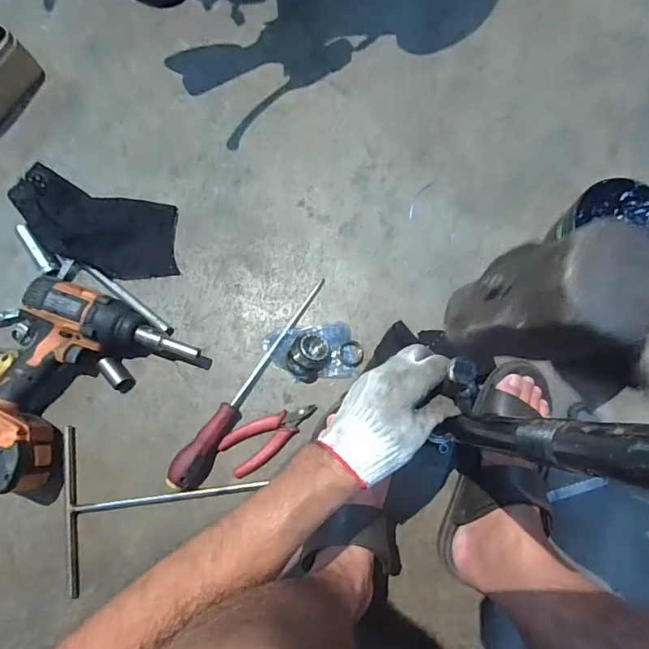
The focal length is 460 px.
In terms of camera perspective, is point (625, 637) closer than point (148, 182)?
Yes

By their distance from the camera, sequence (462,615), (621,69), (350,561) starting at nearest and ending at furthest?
1. (350,561)
2. (462,615)
3. (621,69)

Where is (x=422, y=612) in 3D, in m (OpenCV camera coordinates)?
(0.117, 0.344, 0.522)

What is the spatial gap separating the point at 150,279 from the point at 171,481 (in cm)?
26.1

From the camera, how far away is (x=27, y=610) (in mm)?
564

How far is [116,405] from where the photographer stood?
600 mm

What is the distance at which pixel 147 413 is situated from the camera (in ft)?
1.955

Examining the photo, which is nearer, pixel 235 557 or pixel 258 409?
pixel 235 557

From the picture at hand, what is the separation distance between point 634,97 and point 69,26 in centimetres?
84.0

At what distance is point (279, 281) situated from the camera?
622 millimetres

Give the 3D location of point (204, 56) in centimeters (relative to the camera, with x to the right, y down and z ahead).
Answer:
(-17.5, -39.8, 71.7)

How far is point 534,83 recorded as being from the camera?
0.657m

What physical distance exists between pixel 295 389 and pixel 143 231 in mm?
299

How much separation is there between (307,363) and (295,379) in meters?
0.029

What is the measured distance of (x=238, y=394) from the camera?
589 millimetres

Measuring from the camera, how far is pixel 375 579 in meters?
0.502

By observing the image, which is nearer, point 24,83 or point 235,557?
point 235,557

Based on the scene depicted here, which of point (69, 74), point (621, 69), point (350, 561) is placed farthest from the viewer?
point (69, 74)

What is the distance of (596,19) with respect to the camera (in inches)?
26.35

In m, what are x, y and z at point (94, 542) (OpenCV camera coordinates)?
(-0.273, 0.263, 0.567)

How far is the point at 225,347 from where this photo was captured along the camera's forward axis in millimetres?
608

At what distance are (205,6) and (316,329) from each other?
532 millimetres

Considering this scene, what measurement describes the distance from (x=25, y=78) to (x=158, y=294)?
0.380 metres
